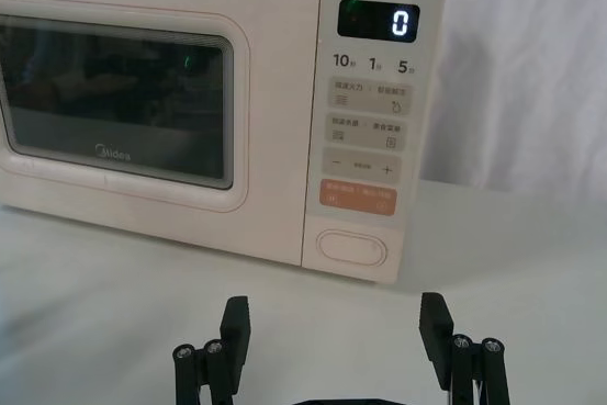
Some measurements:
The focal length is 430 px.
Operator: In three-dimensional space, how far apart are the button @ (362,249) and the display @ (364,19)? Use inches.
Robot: 7.0 inches.
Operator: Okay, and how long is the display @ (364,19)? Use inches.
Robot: 2.0 inches.
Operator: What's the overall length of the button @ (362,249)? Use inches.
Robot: 2.2 inches.
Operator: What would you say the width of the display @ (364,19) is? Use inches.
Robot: 0.9 inches.
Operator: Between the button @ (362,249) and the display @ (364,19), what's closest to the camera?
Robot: The display.
